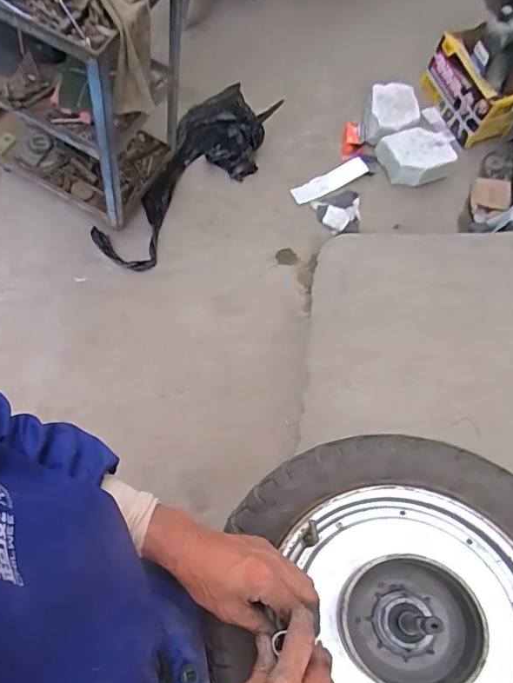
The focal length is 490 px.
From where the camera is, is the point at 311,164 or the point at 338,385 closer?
the point at 338,385

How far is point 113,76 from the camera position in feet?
4.39

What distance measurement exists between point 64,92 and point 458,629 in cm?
159.9

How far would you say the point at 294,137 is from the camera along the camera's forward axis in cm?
211.1

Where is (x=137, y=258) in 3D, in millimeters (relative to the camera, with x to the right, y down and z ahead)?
(-445, -290, 1796)

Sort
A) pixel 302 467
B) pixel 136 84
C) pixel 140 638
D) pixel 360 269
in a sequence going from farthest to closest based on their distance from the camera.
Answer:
pixel 360 269, pixel 136 84, pixel 302 467, pixel 140 638

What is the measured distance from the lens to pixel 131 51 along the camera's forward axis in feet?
4.09

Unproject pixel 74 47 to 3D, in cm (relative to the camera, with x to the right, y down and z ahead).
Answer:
(-42.8, -65.9, 117.6)

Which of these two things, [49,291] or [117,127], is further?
[49,291]

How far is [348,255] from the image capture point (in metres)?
1.91

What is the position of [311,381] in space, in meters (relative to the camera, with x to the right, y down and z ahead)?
(0.174, 0.152, 1.704)

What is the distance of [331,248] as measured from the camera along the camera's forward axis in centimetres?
193.8

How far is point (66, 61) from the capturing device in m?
1.45

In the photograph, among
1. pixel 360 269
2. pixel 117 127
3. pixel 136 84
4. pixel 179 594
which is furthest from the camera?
pixel 360 269

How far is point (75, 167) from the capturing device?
1.75 metres

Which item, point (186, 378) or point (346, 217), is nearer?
point (186, 378)

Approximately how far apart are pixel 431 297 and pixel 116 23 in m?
1.22

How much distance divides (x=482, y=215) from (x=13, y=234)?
69.50 inches

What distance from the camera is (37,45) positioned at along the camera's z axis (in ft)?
4.77

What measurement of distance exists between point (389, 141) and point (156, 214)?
3.110 feet

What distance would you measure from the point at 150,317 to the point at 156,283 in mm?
134

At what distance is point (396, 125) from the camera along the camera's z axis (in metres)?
2.17

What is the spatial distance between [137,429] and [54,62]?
3.679 feet
